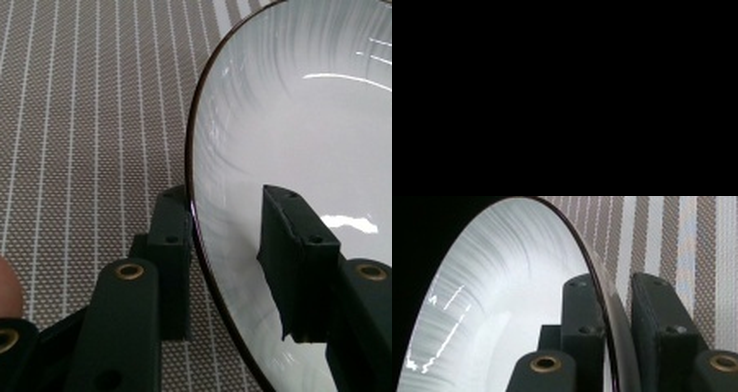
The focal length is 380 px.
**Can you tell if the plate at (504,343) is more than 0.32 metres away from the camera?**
no

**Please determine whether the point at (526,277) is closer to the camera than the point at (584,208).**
yes

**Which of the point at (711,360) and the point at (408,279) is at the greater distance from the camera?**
the point at (408,279)

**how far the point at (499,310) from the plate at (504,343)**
approx. 0.018 metres

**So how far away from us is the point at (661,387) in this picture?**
approx. 0.078 metres

